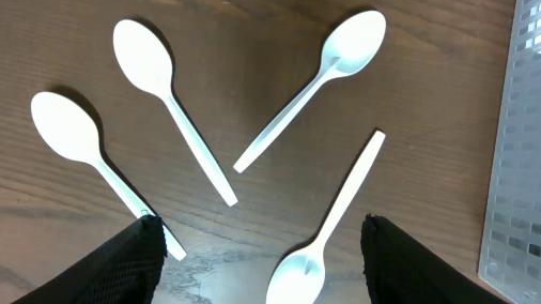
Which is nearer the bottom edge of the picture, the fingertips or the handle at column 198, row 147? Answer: the fingertips
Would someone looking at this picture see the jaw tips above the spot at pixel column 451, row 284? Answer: yes
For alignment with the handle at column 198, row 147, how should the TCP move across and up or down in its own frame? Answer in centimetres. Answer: 4.8 centimetres left, 7.5 centimetres down
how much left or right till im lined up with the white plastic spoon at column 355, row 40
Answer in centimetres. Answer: 7.7 centimetres right
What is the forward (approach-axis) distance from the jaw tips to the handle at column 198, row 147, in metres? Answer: 0.165 metres
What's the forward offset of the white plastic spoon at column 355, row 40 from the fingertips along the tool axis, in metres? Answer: 0.203 metres
